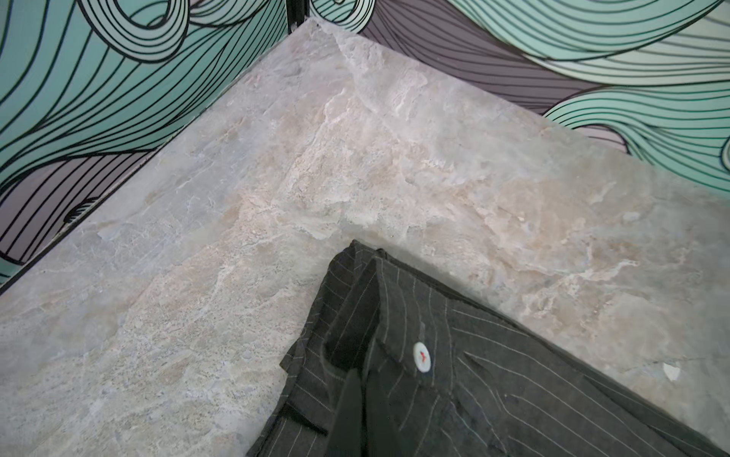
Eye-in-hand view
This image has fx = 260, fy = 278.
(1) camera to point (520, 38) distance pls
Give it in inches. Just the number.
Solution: 14.6
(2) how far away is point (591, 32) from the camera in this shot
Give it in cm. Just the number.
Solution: 34.1
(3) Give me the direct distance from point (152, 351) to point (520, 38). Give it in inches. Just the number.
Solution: 21.7
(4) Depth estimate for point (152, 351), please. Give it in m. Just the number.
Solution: 0.190
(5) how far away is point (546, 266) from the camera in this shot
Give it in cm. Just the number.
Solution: 28.2
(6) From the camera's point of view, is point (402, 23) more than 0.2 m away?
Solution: yes
